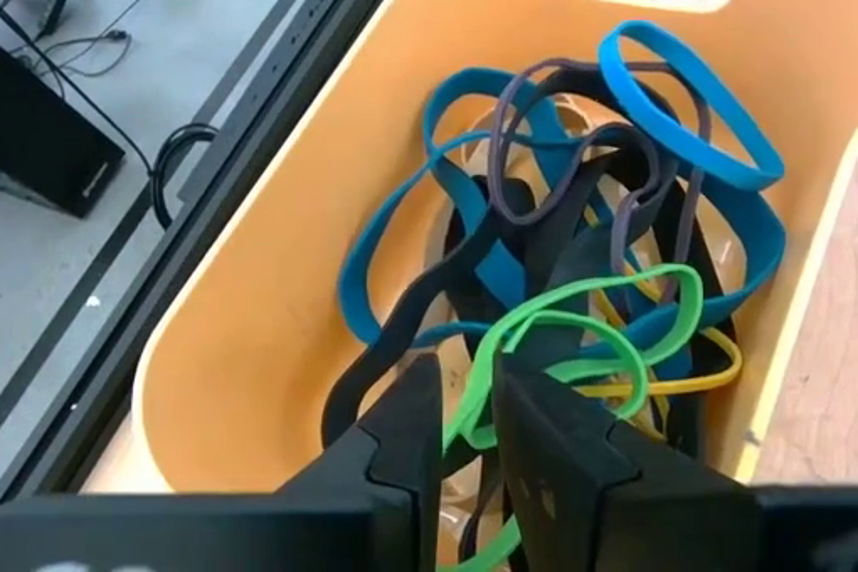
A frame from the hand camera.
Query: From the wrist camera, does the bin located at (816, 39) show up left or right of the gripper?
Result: right
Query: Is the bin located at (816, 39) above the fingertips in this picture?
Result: yes
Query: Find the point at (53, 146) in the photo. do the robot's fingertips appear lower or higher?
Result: lower
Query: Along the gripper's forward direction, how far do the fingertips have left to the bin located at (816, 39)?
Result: ~7.2 cm
